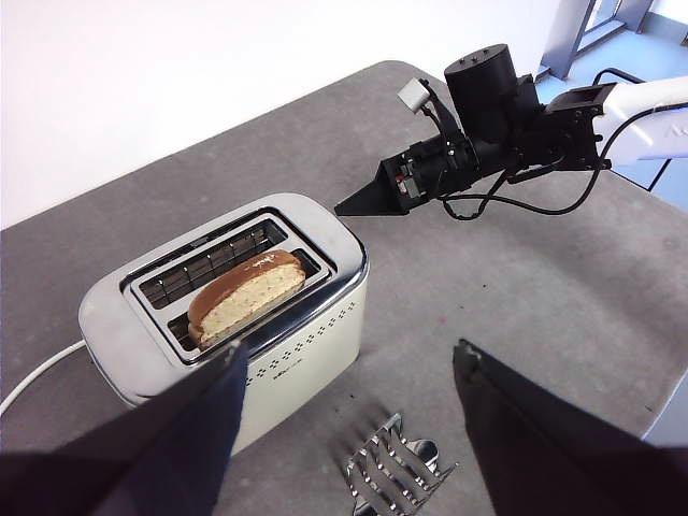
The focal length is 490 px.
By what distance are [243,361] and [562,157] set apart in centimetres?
43.5

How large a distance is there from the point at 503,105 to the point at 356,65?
2.105ft

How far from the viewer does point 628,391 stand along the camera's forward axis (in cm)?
58.4

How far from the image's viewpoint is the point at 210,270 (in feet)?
1.60

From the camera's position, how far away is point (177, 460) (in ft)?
0.29

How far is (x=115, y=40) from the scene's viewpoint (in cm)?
66.7

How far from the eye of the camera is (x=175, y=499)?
0.09 meters

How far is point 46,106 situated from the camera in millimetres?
655

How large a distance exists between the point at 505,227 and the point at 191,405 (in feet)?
2.38

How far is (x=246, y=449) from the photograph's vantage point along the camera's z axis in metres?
0.53

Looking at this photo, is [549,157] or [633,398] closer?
[549,157]

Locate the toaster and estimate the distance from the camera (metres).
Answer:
(302, 324), 0.424 metres

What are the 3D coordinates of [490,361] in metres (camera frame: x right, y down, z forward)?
(0.032, 0.024, 0.114)

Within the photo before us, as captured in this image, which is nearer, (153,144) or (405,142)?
(153,144)

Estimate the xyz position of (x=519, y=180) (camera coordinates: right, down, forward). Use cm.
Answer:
(17.6, -8.3, 51.4)

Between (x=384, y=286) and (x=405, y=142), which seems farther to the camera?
(x=405, y=142)

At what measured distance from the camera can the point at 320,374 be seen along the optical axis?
0.52 metres

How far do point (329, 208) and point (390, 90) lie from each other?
383 mm
